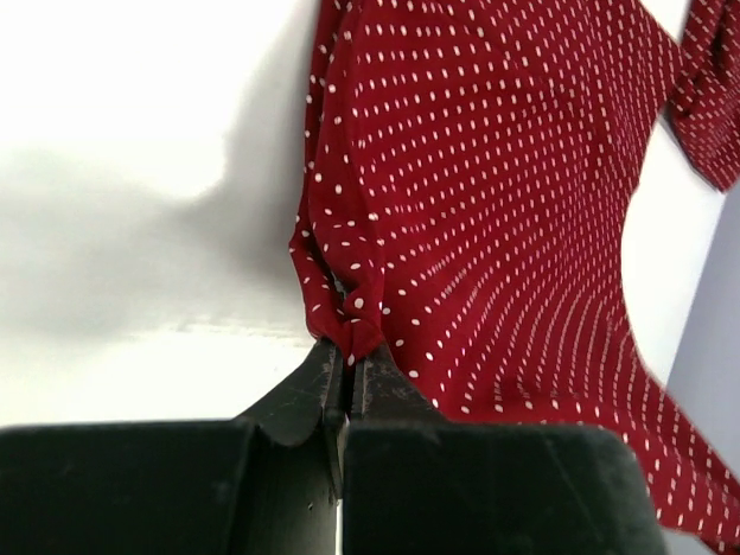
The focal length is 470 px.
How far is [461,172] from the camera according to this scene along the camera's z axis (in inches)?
12.21

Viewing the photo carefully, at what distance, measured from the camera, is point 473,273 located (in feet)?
1.039

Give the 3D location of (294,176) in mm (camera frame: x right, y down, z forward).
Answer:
(-40, -54, 249)

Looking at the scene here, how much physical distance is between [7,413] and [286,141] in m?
0.174

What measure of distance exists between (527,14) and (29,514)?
36.5cm

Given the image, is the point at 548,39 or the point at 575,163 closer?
the point at 548,39

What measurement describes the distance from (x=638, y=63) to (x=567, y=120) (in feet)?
0.429

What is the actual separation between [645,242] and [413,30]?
41.3 cm

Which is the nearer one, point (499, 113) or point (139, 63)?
point (139, 63)

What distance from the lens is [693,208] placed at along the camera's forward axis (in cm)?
60.4

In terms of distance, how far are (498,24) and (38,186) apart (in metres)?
0.273

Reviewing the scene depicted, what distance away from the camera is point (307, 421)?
0.248 feet

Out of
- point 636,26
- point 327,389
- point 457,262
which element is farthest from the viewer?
point 636,26

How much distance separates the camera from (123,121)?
19.6 centimetres

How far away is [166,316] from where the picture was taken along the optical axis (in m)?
0.223

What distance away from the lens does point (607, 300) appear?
0.436 meters

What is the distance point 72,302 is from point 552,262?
1.100 ft

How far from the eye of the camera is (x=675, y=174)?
0.548 m

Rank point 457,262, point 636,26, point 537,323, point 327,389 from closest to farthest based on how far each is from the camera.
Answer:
point 327,389 → point 457,262 → point 537,323 → point 636,26

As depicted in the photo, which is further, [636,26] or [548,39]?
[636,26]

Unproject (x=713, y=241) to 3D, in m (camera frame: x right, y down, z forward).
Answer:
(0.534, -0.056, 0.711)

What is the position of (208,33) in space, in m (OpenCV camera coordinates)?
(-0.073, -0.109, 0.209)

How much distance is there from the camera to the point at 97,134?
0.191 metres
